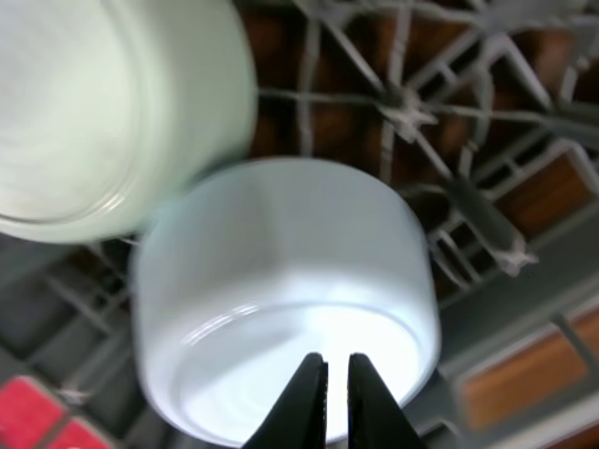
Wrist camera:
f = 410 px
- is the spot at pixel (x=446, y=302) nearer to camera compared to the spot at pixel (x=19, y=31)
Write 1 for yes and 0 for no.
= 0
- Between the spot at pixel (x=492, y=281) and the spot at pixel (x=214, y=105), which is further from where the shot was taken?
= spot at pixel (x=492, y=281)
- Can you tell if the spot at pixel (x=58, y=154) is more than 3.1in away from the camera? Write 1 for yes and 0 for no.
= 1
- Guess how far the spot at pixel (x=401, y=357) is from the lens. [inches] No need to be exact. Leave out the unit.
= 5
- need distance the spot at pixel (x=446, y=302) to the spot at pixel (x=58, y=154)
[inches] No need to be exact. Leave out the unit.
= 7
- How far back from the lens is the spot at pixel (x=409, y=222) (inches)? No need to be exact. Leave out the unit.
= 6
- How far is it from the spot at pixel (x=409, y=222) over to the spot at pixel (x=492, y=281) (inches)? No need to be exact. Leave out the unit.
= 3
